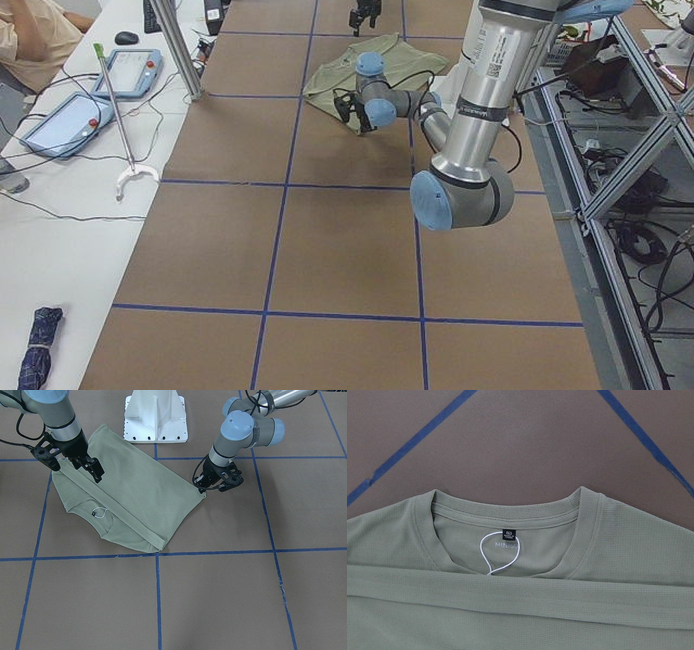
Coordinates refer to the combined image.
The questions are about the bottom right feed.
How far off is the collar @ 510,512 from whoever took this picture? (Unit: millimeters)
278 millimetres
distance camera the surface at 511,521
(Unit: millimeters)
277 millimetres
How far off is the surface at 477,417 from whoever took this picture? (Unit: millimeters)
282 millimetres
Camera distance of the surface at 637,496? (Unit: millimeters)
267 millimetres
